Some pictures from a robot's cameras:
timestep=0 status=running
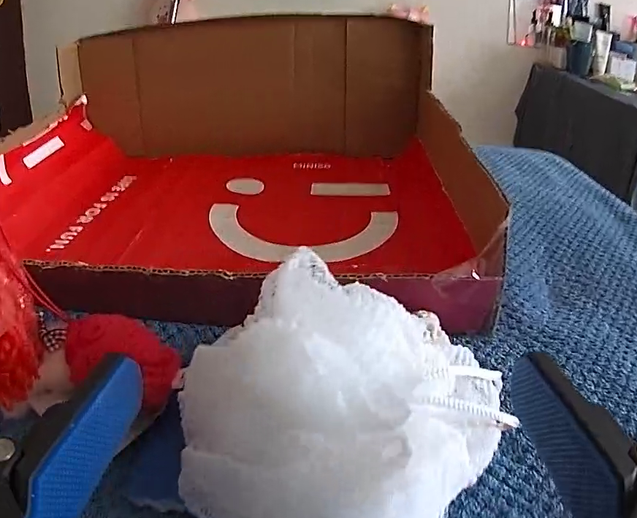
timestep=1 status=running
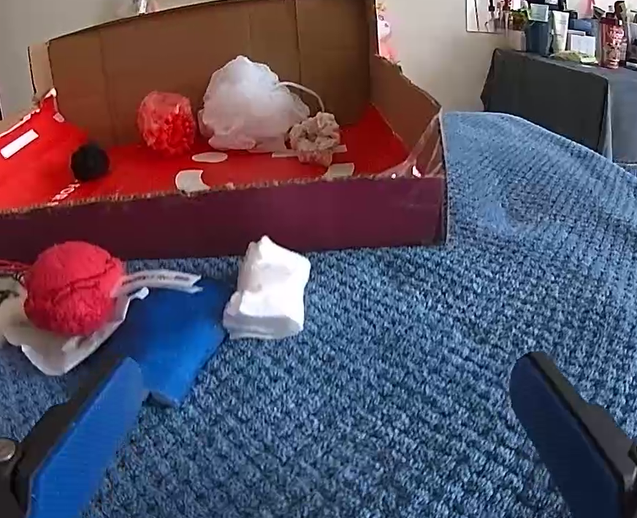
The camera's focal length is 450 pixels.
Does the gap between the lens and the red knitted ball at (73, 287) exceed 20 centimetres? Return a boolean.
false
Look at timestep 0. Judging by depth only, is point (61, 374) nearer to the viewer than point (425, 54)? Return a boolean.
true
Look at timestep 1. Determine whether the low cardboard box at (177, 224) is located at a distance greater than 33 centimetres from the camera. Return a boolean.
false
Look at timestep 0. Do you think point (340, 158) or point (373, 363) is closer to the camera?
point (373, 363)
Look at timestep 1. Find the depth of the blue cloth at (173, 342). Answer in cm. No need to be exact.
16
